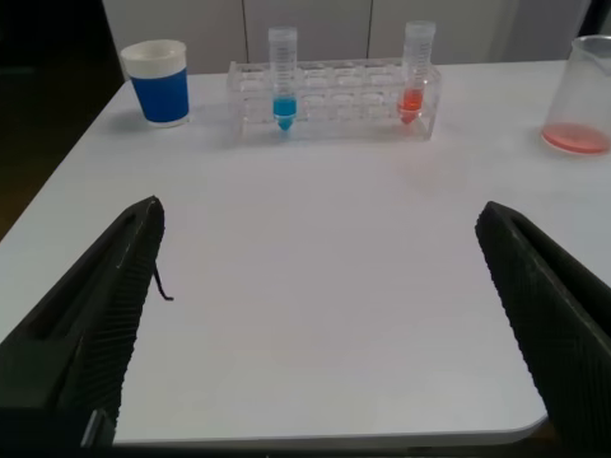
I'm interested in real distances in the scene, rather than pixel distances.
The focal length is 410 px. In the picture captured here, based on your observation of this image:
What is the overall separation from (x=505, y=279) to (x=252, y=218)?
298 mm

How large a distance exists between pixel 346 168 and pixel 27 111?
8.278 feet

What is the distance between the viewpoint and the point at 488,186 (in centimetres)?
42.3

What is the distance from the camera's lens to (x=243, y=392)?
258 mm

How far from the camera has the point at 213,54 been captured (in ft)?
4.27

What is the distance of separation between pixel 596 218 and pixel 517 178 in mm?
78

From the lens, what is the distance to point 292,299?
0.31 metres

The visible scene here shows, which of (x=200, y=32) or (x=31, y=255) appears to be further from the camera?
(x=200, y=32)

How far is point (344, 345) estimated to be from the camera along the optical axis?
0.28m

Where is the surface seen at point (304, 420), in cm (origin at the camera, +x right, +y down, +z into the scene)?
(-0.1, 11.4, 24.5)

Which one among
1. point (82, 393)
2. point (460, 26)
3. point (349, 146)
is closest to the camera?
point (82, 393)

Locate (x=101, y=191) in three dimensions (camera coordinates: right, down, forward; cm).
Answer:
(-21.4, -3.9, 41.9)

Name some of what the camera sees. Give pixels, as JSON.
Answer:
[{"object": "beaker", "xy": [601, 92]}]

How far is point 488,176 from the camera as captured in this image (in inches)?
17.21

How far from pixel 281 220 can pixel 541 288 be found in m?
0.30

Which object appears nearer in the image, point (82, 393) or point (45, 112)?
point (82, 393)

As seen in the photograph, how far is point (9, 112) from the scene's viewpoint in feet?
7.38

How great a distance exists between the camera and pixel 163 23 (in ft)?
3.92
